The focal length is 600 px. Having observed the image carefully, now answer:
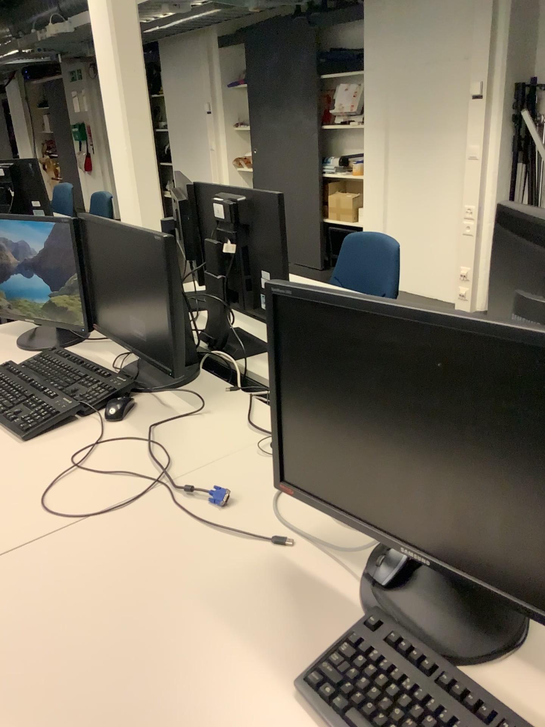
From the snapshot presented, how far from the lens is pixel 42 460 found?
4.51 feet

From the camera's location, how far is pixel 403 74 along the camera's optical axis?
4.35 m

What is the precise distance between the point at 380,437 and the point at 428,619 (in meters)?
0.28

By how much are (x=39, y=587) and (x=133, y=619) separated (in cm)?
19

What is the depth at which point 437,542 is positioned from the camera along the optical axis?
2.66 feet

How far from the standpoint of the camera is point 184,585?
38.9 inches

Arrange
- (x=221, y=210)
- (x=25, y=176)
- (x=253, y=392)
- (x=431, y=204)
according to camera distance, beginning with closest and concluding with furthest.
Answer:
(x=253, y=392) → (x=221, y=210) → (x=25, y=176) → (x=431, y=204)

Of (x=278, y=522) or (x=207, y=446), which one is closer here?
(x=278, y=522)

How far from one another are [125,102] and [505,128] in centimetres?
242

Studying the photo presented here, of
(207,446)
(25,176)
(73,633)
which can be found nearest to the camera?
(73,633)

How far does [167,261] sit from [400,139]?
11.7 feet

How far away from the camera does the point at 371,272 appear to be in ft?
8.33

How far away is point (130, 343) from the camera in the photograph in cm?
168

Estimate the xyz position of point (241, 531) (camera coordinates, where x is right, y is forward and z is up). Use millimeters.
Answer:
(-55, 1110, -324)

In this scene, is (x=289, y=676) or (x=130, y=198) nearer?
(x=289, y=676)

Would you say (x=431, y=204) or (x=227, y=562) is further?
(x=431, y=204)

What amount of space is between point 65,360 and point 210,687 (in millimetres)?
1257

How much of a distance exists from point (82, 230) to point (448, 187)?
3167 millimetres

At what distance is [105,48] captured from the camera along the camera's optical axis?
338 centimetres

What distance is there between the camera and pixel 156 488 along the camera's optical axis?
125 centimetres

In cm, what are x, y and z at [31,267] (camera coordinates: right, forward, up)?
(-81, 202, 30)

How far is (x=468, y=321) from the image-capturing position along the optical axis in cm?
70

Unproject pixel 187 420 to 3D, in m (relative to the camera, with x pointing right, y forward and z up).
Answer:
(-0.21, 1.51, -0.16)
